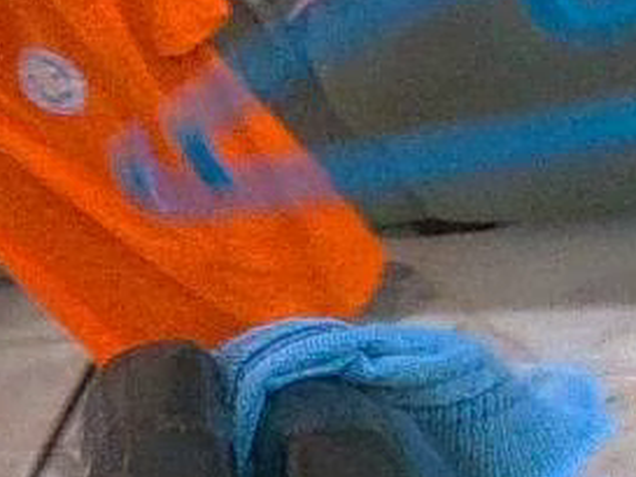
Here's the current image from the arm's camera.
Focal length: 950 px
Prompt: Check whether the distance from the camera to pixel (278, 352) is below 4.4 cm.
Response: No

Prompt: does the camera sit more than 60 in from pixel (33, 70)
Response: No

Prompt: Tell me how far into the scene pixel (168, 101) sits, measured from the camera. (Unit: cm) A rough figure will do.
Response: Roughly 91 cm

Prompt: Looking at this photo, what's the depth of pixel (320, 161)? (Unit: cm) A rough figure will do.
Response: Roughly 103 cm

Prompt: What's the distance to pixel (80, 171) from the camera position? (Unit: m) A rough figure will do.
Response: Roughly 0.97 m

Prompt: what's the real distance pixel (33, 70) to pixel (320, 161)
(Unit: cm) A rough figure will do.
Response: Roughly 31 cm

